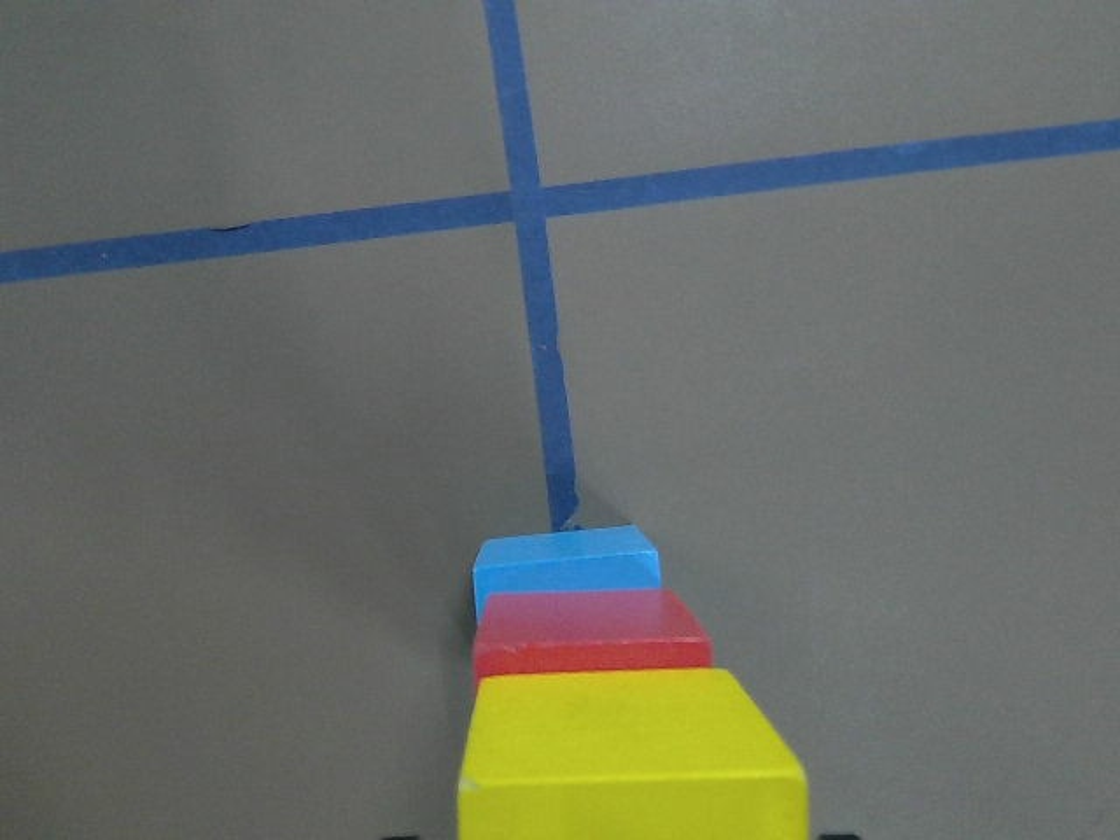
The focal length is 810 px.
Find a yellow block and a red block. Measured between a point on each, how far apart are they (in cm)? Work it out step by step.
Yellow block: pixel (608, 753), depth ~ 13.4 cm
Red block: pixel (620, 629), depth ~ 18.3 cm
Offset in the image plane ~ 1.0 cm
Depth offset = 18.3 - 13.4 = 4.9 cm
Distance = sqrt(offset in the image plane**2 + depth offset**2) = sqrt(1.0**2 + 4.9**2) = 5.0 cm
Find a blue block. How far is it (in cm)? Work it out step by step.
Location: (601, 559)
Opposite edges: (474, 580), (655, 550)
Size in the image = sqrt((655 - 474)**2 + (580 - 550)**2) = 183 px
Physical size ~ 4.9 cm
Depth = focal length * physical size / size in the image = 810 * 4.9 / 183 = 21.7 cm
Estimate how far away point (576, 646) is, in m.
0.176
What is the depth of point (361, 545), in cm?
26.4
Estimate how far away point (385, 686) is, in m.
0.265
